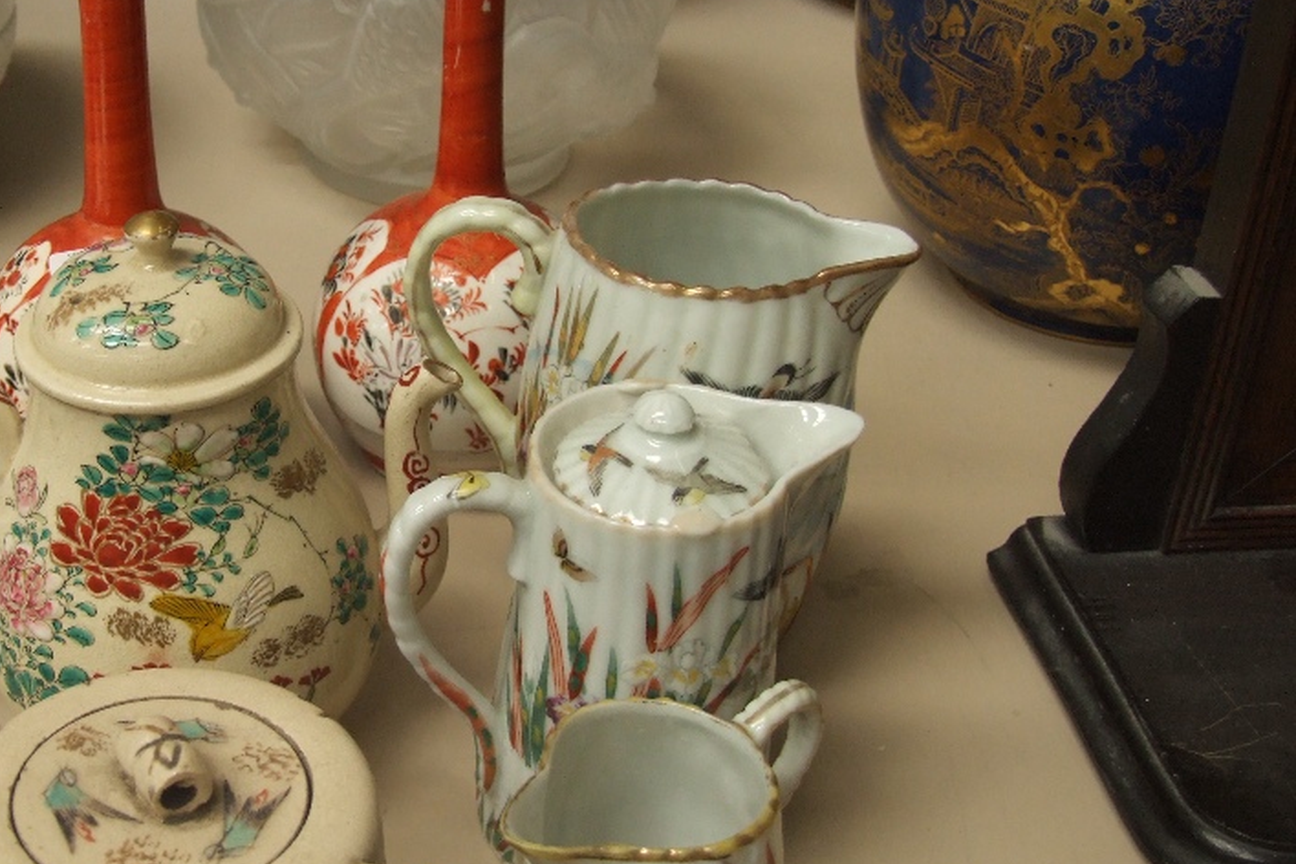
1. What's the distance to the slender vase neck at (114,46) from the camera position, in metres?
0.918m, roughly.
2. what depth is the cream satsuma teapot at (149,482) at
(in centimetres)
The cream satsuma teapot at (149,482) sits about 76.8cm away.
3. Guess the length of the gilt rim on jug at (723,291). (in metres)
That's around 0.100m.
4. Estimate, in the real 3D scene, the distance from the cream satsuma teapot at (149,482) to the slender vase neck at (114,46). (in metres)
~0.211m
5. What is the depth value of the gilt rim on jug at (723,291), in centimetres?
Its depth is about 78.9cm.
